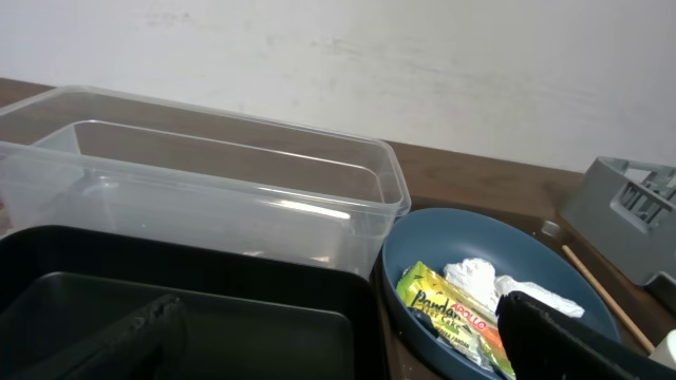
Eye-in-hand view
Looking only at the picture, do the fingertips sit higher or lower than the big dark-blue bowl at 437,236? lower
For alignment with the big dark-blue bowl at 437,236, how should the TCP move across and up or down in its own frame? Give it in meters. right: 0.105, down: 0.136
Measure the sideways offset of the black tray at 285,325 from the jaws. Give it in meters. left: 0.042
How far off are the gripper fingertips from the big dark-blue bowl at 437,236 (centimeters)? 29.6
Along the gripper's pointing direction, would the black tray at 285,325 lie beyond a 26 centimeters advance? no
